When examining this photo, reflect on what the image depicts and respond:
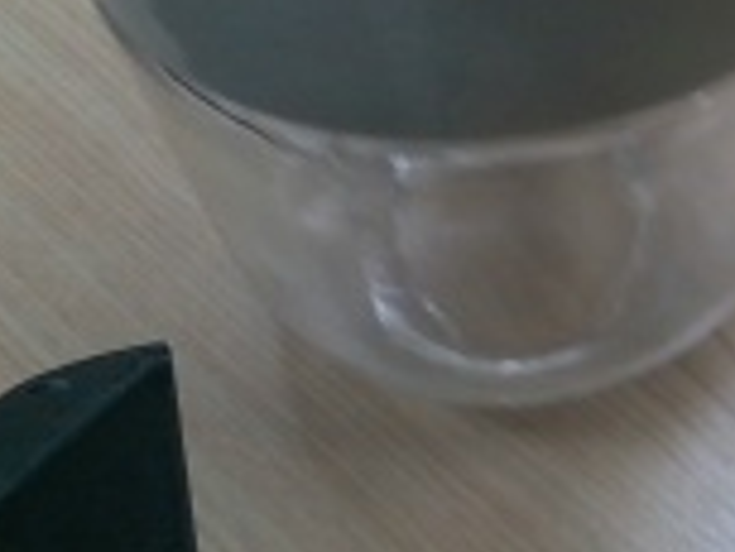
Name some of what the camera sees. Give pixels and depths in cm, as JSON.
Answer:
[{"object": "jar", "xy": [482, 55], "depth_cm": 7.7}]

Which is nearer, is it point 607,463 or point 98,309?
point 607,463

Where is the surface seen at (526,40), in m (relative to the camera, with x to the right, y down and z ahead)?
(0.012, -0.017, 0.076)

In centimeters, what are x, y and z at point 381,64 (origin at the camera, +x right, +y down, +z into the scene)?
(0.1, -1.6, 7.9)

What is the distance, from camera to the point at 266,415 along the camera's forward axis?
15.6cm

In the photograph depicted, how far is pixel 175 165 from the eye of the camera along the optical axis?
181 millimetres

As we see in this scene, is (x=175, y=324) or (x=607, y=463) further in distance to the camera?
(x=175, y=324)

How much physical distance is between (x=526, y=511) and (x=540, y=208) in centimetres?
4.5

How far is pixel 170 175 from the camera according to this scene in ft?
0.592

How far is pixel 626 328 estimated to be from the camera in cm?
14.7

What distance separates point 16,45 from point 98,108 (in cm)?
2.2

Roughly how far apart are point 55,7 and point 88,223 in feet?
0.160

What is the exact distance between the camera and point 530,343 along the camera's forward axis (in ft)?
0.479

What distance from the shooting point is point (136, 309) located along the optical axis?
16.8 centimetres

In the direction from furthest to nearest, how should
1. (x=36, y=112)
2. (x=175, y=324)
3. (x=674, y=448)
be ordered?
(x=36, y=112) > (x=175, y=324) > (x=674, y=448)

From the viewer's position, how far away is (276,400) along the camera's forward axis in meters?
0.156

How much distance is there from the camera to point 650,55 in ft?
0.256

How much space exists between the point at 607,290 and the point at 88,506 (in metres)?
0.092
